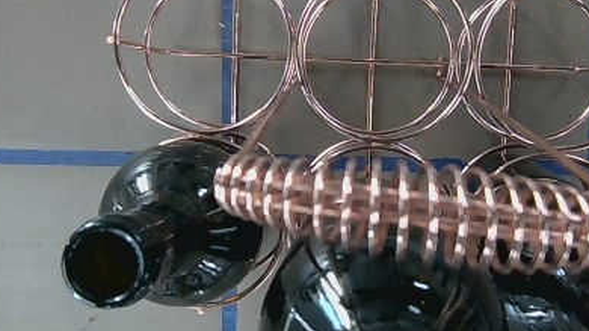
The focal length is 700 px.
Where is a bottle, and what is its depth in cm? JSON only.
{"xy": [160, 242], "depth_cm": 21.6}
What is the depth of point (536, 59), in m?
0.45
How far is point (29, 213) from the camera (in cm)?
46.2
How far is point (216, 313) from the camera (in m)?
0.47
